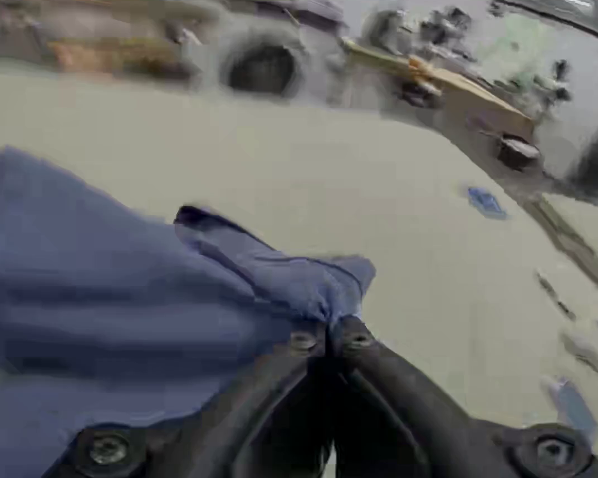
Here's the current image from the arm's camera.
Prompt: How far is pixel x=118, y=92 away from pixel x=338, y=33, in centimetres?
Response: Roughly 102.7 centimetres in a straight line.

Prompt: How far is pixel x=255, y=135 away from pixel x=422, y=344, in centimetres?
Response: Roughly 52.8 centimetres in a straight line.

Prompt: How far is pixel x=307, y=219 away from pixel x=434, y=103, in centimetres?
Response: Roughly 450.0 centimetres in a straight line.

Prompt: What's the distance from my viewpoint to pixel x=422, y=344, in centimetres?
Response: Pixel x=422, y=344 sits about 39.1 centimetres away.

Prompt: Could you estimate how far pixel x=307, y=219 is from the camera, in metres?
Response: 0.511 metres from the camera.

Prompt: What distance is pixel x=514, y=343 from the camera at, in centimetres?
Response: Roughly 42.8 centimetres.

